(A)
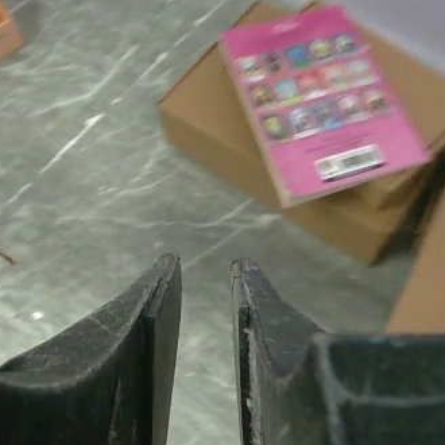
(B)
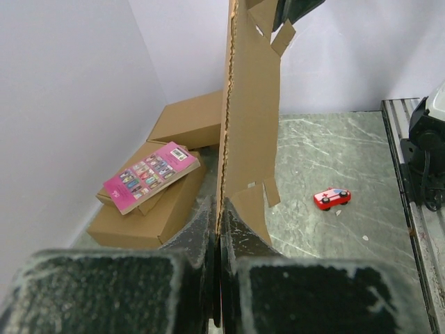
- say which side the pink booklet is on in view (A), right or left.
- Right
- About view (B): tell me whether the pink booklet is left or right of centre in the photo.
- Left
